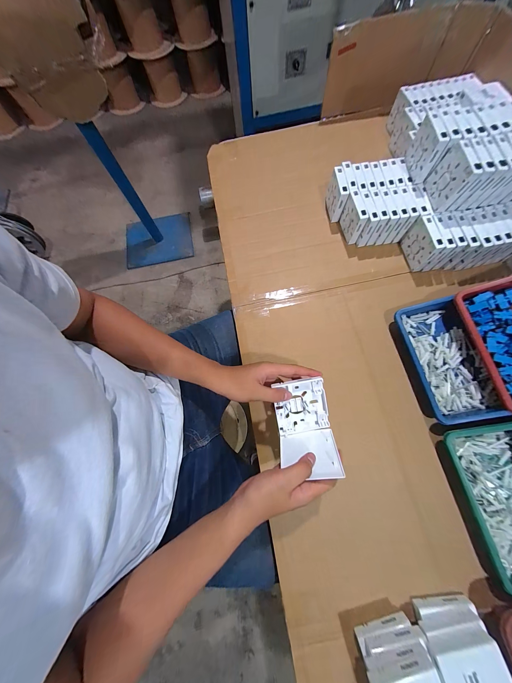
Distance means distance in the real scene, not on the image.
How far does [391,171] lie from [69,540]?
32.51 inches

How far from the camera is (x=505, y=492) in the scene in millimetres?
387

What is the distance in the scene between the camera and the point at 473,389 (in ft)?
1.422

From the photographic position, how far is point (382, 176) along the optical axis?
52.7 cm

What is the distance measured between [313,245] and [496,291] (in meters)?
0.386

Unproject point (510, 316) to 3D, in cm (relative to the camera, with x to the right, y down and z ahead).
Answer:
(48.0, -4.8, 42.4)

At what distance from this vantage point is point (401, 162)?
0.539m

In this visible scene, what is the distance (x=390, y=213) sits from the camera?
19.61 inches

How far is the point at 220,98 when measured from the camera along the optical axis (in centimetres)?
194.7

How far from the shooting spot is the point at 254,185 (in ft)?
2.196

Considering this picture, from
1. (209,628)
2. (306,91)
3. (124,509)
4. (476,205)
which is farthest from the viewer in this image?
(306,91)

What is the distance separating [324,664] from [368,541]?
0.187 meters

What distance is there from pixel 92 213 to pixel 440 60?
2.006 m

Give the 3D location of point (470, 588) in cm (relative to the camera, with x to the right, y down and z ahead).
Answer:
(35.4, 40.8, 37.1)

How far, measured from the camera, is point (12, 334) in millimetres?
186

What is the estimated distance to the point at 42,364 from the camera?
20.2 centimetres

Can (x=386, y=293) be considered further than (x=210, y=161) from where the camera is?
No

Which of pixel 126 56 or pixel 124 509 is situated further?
pixel 126 56

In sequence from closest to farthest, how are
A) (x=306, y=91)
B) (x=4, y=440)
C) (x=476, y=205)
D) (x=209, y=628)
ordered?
(x=4, y=440), (x=476, y=205), (x=209, y=628), (x=306, y=91)

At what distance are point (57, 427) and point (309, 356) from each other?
0.421 meters

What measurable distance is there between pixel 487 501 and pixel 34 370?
67.4 centimetres

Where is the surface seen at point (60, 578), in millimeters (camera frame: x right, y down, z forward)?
(-163, 198, 187)

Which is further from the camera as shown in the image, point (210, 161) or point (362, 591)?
point (210, 161)
